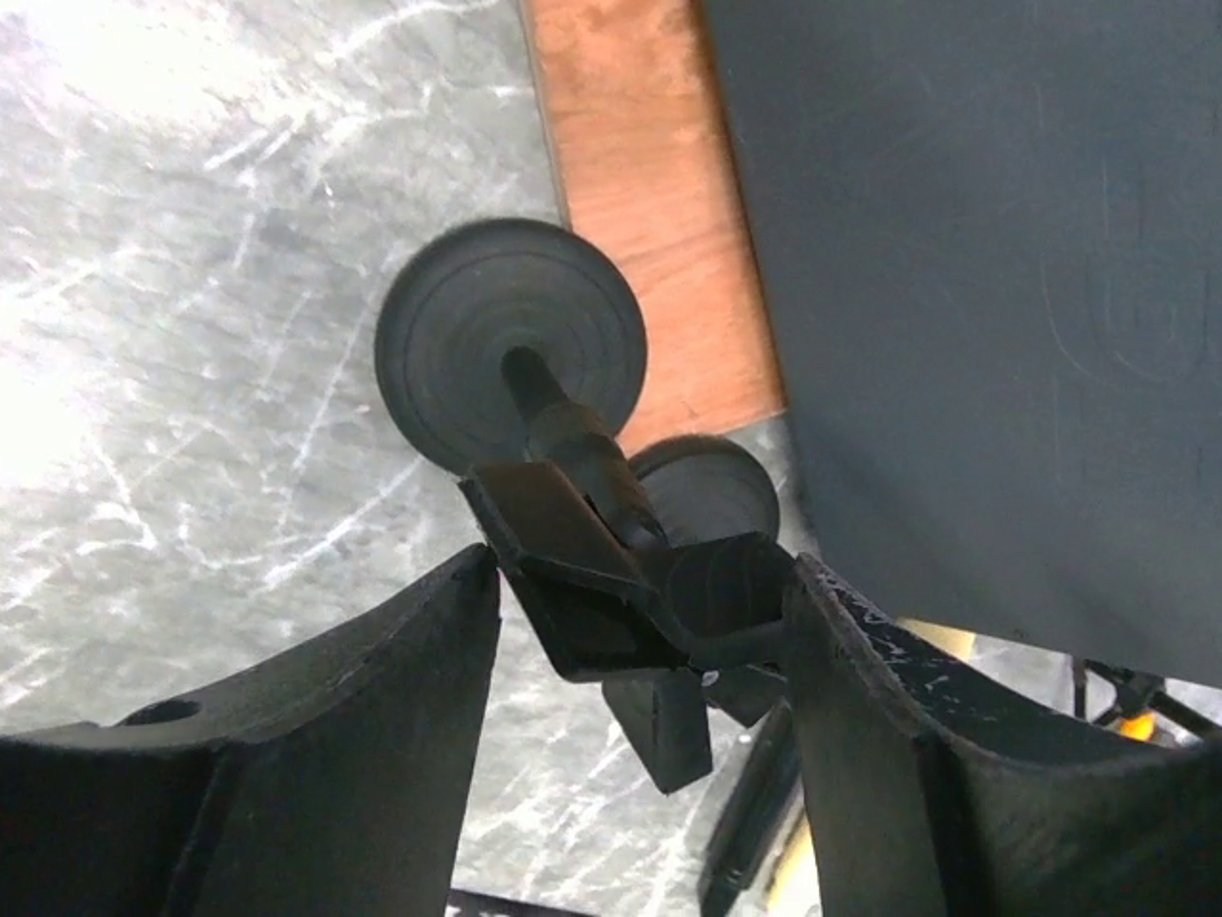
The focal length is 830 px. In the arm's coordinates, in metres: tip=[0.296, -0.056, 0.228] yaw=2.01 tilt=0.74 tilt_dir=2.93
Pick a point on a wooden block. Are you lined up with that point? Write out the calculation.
Wooden block: pixel (625, 67)
Spot straight below the gripper: (642, 560)
Gap right in the image ≈ 0.091 m (measured parallel to the ground, though from here the point appears left of the landing spot)
Gap up in the image ≈ 0.109 m
Image right, in the arm's axes = (cos(yaw), sin(yaw)) = (cos(2.01), sin(2.01)) = (-0.425, 0.905)
Image up, in the arm's axes = (-sin(yaw), cos(yaw)) = (-0.905, -0.425)
Move = gap right × image right + gap up × image up = 0.091 × (-0.425, 0.905) + 0.109 × (-0.905, -0.425) = (-0.137, 0.036) m
Goal = tip + move = (0.296, -0.056) + (-0.137, 0.036) = (0.159, -0.020) m
Length of the move = √((-0.137)² + 0.036²) = 0.142 m
Lined up (within 0.02 m)? 0.142 ≥ 0.02, so no
